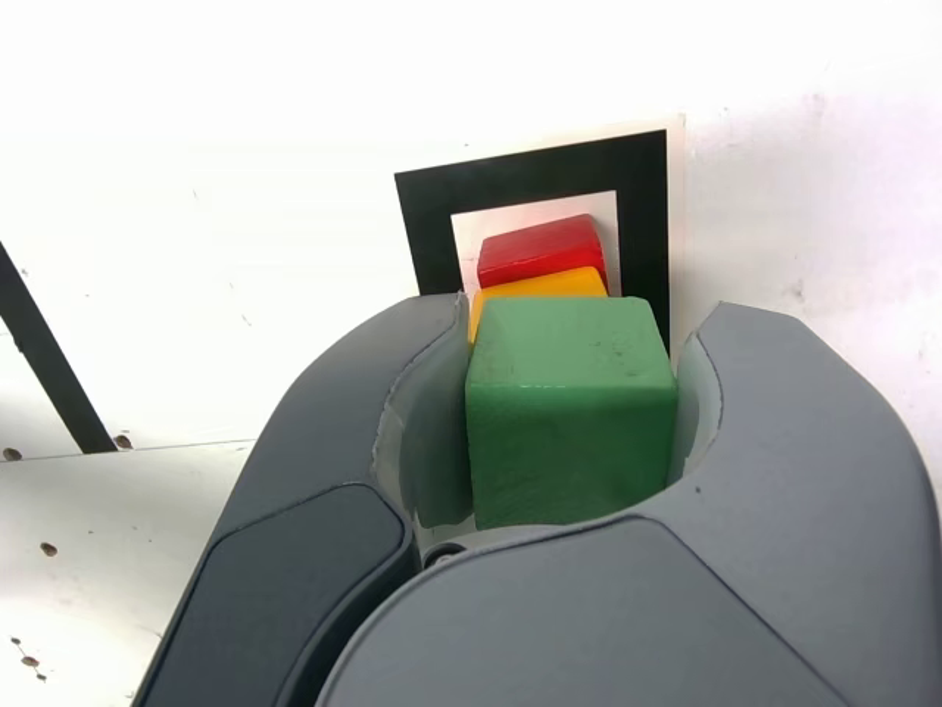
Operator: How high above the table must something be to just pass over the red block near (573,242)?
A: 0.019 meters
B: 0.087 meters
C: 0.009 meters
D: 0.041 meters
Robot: D
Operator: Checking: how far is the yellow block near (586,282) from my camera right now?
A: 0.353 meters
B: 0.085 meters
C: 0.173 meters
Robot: C
